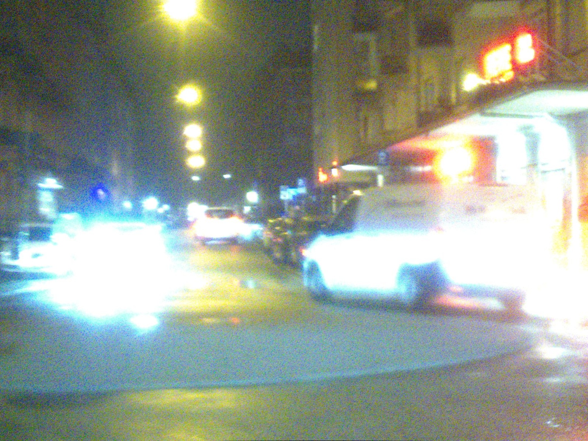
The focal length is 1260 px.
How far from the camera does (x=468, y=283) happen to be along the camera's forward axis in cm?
1688

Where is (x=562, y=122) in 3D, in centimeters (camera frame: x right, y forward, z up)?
(572, 2674, 207)

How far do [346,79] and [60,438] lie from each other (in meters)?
64.8

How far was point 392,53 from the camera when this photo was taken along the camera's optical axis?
52.8 m

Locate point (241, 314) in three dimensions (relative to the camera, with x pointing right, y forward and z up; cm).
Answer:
(-70, 1675, -124)

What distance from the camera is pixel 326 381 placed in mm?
10345

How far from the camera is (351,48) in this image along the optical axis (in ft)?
236

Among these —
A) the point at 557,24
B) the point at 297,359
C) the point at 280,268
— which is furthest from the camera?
the point at 280,268

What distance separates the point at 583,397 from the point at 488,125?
71.7 ft

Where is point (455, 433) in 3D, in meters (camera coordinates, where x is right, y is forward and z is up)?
(1.05, 8.19, -1.38)

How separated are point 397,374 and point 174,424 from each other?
271 centimetres

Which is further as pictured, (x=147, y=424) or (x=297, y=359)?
(x=297, y=359)

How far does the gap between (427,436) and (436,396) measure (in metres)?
1.59

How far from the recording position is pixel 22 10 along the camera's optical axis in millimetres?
51312

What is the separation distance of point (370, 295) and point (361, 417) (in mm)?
10618

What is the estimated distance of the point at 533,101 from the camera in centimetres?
2489

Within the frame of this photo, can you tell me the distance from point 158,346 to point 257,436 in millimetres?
4468

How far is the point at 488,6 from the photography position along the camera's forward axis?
3011cm

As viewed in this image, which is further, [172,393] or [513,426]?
[172,393]

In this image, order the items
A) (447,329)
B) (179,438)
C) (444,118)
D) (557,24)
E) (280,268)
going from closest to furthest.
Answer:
(179,438) < (447,329) < (557,24) < (280,268) < (444,118)

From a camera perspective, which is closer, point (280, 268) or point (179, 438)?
point (179, 438)

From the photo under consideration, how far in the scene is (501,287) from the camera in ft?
55.8

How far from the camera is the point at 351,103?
7213 centimetres
